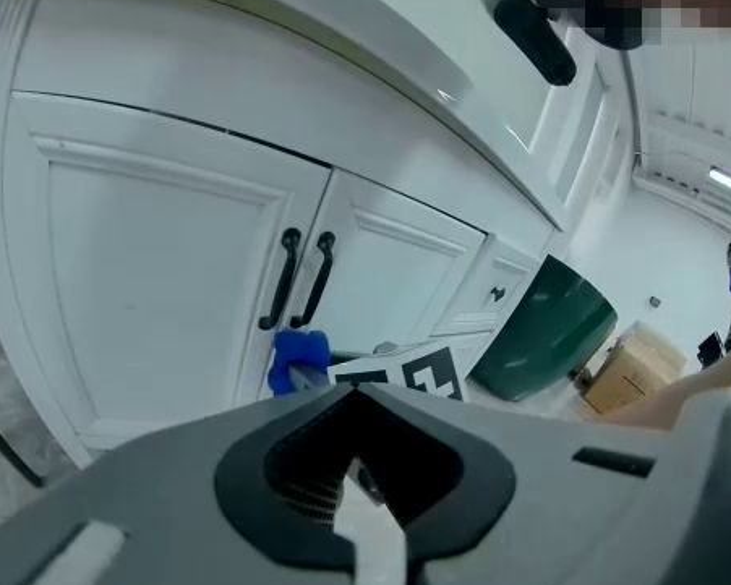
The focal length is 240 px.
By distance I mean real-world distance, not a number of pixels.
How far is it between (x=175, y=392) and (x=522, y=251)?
2.135 ft

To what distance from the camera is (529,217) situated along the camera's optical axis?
1.398 ft

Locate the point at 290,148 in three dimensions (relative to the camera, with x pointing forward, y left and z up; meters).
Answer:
(0.181, 0.064, 0.122)

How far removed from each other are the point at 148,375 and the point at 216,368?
86mm

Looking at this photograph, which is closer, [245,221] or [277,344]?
[245,221]

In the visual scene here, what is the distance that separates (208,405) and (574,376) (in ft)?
7.86

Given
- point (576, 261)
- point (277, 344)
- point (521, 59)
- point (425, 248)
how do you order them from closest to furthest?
point (277, 344) → point (425, 248) → point (521, 59) → point (576, 261)

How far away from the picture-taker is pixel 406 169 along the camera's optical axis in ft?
0.80

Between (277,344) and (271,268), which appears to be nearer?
(271,268)

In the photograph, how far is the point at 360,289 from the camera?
0.32 metres

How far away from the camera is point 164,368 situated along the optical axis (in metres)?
0.24

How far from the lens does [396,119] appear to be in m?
0.20

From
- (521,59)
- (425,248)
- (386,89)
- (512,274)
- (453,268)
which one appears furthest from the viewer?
(521,59)

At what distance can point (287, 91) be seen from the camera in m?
0.15

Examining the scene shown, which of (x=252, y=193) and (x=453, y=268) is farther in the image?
(x=453, y=268)

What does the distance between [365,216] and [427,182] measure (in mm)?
88

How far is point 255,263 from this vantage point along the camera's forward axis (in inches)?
8.98

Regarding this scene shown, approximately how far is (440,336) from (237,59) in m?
0.53

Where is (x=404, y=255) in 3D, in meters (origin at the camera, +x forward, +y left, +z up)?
(0.320, -0.052, 0.049)

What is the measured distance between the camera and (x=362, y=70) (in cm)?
16.3

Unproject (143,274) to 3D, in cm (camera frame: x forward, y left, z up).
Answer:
(17.7, 20.3, 1.1)

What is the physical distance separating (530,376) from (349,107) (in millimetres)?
1188

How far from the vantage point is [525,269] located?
0.53m
